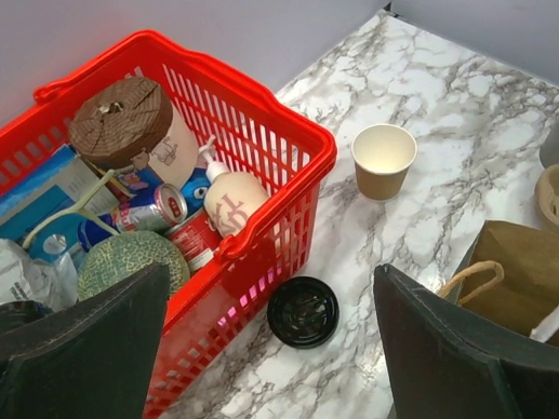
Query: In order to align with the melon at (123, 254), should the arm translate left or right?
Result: left
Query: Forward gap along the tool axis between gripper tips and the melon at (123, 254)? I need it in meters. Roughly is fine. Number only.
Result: 0.18
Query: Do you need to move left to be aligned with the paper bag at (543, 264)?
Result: no
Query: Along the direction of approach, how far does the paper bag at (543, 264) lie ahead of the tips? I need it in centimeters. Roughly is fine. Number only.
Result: 9
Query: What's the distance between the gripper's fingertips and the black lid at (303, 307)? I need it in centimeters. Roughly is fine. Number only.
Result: 41
